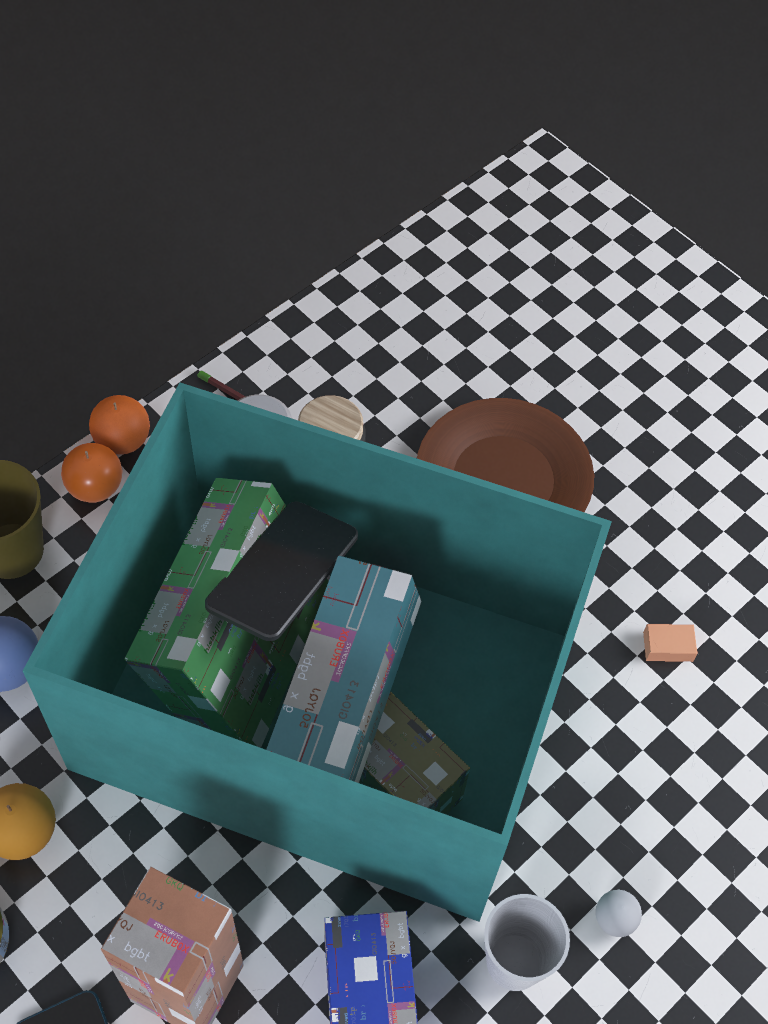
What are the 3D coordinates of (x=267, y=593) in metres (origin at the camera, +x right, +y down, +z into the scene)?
(-0.100, 0.070, 1.187)

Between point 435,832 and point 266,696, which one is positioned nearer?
point 435,832

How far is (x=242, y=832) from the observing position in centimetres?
125.1

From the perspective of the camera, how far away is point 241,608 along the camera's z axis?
3.849 ft

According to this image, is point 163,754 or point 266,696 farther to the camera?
point 266,696

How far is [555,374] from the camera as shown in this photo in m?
1.533

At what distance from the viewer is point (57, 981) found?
1185mm

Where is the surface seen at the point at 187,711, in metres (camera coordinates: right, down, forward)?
(-0.174, 0.176, 1.228)

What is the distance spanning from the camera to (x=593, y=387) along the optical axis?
1.526 m

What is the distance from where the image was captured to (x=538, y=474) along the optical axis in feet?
4.791

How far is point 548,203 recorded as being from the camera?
1.663 meters

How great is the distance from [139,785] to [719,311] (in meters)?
0.840

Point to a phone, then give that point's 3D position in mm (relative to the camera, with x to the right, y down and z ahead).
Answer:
[281, 571], at (-89, 52, 1206)

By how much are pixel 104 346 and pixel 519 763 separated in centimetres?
133.0

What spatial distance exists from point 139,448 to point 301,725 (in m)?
0.436

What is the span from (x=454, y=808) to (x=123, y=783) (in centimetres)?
30.1

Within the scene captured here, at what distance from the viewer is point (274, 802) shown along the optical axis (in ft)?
3.758
